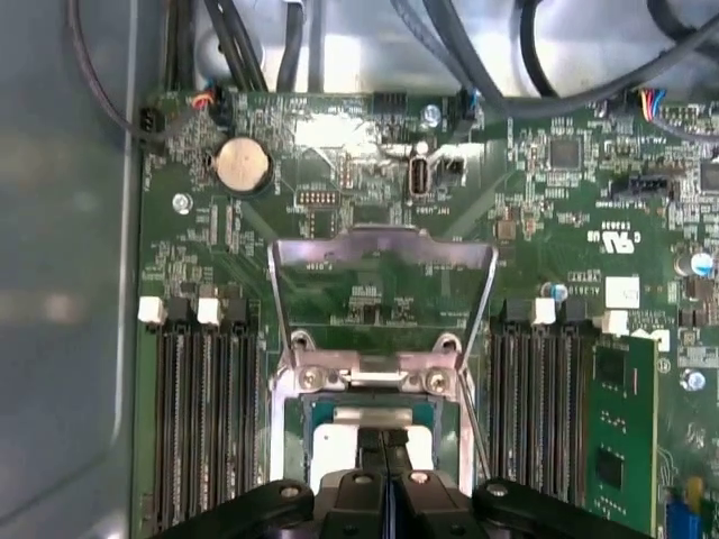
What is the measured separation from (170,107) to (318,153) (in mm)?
60

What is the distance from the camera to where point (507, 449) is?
0.165 meters

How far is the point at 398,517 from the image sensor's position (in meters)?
0.109

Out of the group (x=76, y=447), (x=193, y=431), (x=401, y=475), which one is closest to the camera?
(x=401, y=475)

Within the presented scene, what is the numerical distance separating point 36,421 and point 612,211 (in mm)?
203

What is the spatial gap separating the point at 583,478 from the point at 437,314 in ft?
0.259

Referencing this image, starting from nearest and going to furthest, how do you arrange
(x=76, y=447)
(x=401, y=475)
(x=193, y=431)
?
1. (x=401, y=475)
2. (x=76, y=447)
3. (x=193, y=431)

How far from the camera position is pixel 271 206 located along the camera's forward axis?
6.69 inches

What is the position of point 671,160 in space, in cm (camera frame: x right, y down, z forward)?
(12.1, -4.4, 17.0)

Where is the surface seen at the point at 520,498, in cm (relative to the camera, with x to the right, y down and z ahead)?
(3.7, 5.1, 10.1)

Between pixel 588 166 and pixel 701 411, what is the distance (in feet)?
0.335

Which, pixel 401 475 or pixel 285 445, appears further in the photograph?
pixel 285 445

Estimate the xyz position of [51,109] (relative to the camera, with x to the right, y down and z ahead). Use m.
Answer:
(-0.086, -0.046, 0.124)

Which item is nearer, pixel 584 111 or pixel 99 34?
pixel 99 34

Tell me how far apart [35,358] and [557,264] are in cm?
17.3

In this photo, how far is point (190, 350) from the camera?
165 millimetres

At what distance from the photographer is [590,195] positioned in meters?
0.170

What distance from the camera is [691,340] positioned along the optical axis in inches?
6.60

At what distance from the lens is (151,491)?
0.165 metres

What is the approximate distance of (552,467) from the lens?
16.4 centimetres

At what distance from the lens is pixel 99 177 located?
0.485ft

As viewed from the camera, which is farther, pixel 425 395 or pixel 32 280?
pixel 425 395

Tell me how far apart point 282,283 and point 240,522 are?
0.300 feet
